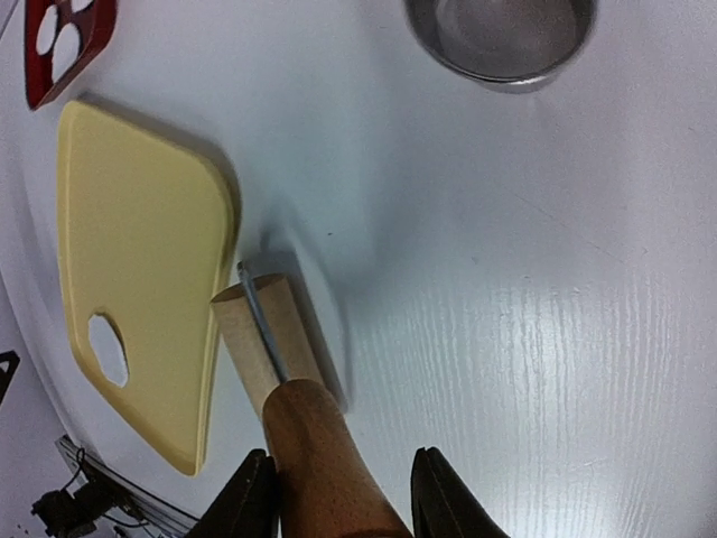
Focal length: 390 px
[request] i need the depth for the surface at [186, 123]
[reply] Approx. 7.8 inches
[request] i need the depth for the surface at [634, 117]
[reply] Approx. 4.2 inches
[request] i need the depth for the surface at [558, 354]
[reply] Approx. 5.8 inches
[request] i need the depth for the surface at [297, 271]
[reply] Approx. 7.6 inches
